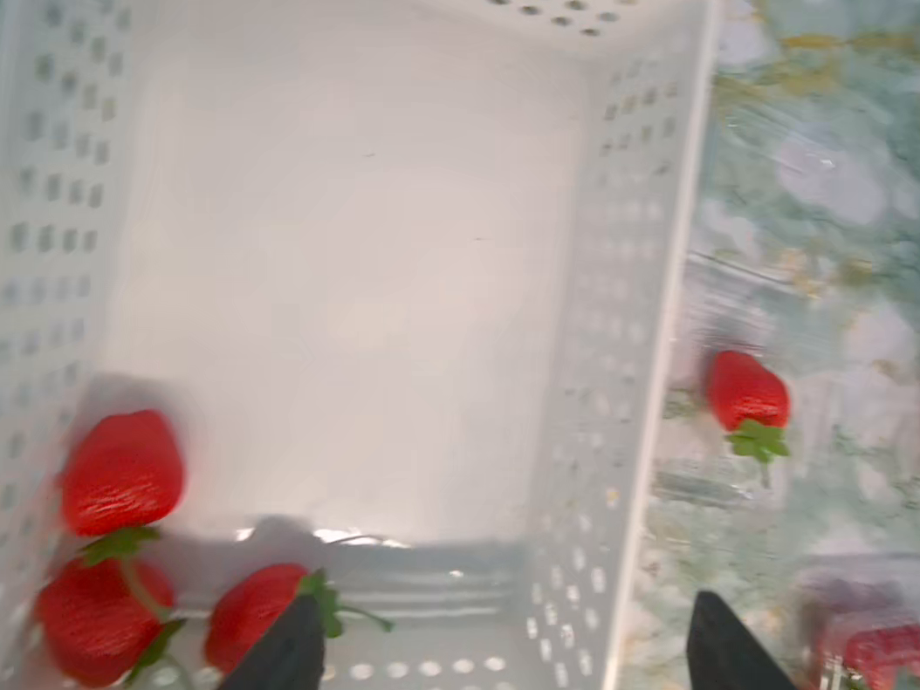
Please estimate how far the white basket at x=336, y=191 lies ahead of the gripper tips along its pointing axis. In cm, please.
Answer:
approximately 19.1 centimeters
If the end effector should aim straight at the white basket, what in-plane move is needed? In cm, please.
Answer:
left 7.0 centimeters / up 0.8 centimeters
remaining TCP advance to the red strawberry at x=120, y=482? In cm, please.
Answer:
approximately 10.6 centimeters
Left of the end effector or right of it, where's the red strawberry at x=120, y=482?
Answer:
left
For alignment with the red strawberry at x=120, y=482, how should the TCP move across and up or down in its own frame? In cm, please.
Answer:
left 14.2 centimeters / down 7.3 centimeters
